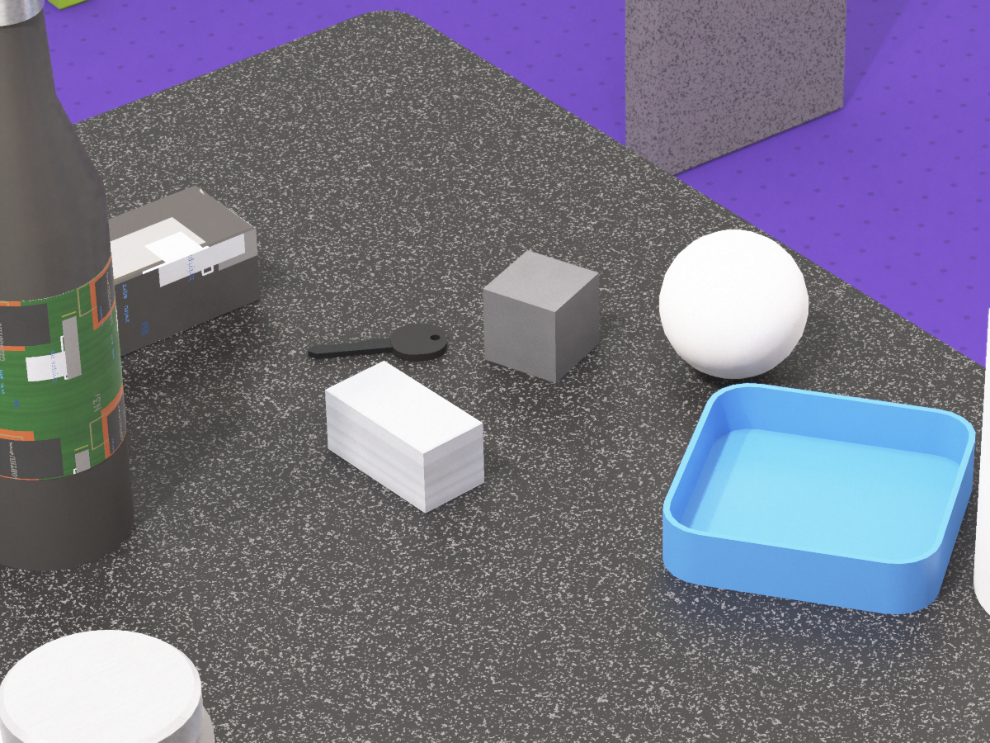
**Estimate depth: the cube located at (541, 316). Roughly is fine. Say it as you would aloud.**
One hundred fifty centimetres

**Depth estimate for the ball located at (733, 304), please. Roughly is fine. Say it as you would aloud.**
One hundred forty-eight centimetres

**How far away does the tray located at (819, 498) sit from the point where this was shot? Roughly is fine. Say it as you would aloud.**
One hundred forty-four centimetres

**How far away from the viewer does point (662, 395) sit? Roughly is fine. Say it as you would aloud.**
One hundred fifty-one centimetres

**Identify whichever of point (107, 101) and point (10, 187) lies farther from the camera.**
Point (107, 101)

